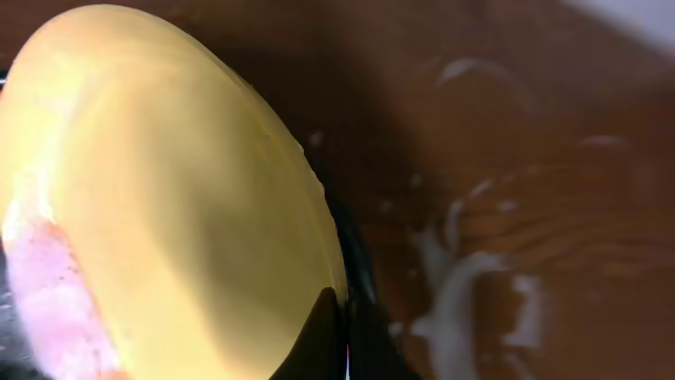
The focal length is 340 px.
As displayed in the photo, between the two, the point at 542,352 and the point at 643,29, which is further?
the point at 643,29

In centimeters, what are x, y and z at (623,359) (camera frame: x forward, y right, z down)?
(39.2, 33.5, 19.7)

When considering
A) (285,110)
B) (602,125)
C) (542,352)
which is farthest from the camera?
(602,125)

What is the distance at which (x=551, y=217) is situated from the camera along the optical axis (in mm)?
379

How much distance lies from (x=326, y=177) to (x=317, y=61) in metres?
0.103

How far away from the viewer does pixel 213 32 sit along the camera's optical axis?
26.8 centimetres

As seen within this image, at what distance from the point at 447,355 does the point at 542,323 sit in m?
0.124

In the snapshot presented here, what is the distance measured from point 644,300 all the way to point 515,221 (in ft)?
0.751

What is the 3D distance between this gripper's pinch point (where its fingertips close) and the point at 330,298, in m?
0.013

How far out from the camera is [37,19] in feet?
0.738

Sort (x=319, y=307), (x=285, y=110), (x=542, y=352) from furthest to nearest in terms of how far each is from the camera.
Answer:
(x=542, y=352) > (x=285, y=110) > (x=319, y=307)

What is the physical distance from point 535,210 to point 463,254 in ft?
0.368

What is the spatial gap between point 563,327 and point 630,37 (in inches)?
16.80

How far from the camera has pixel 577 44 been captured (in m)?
0.441

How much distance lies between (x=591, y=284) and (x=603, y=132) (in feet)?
0.641

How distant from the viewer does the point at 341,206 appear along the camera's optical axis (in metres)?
0.287

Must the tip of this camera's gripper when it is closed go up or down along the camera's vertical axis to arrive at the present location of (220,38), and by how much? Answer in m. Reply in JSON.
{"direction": "up", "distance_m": 0.154}

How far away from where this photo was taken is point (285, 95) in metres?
0.283

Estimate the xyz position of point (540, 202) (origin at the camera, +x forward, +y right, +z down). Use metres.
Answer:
(0.376, 0.228, 0.015)

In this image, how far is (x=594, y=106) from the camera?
0.437 metres

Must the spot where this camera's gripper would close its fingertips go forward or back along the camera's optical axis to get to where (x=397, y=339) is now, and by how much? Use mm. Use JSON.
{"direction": "forward", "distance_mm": 196}

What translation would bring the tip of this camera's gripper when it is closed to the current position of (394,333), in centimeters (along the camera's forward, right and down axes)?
(19.6, 5.2, 8.8)

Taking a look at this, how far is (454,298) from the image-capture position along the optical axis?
31.8 cm

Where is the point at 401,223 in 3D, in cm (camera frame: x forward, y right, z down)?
(30.8, 6.0, 3.1)

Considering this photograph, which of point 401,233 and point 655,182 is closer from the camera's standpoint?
point 401,233

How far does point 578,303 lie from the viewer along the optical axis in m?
0.378

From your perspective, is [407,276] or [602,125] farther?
[602,125]
